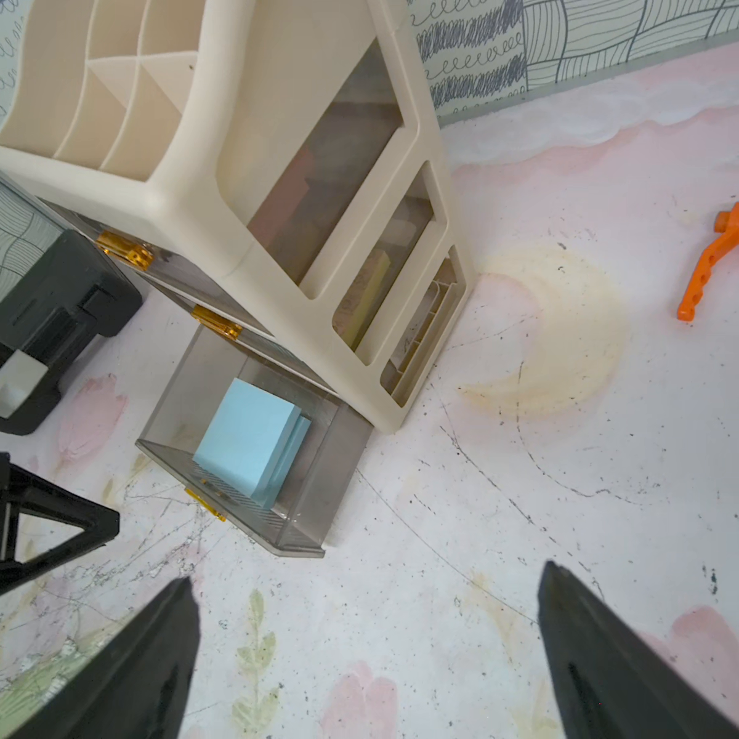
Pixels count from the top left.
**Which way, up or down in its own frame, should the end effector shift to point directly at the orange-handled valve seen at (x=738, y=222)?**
In the gripper's own frame, pointing straight at the orange-handled valve seen at (x=738, y=222) requires the gripper to move up.

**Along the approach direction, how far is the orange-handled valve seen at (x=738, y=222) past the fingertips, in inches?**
The orange-handled valve seen at (x=738, y=222) is 9 inches ahead.

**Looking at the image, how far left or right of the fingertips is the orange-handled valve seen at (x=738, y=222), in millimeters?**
Just about 258 millimeters to the right.

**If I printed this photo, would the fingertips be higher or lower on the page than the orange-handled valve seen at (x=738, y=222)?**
The fingertips are lower in the photo.

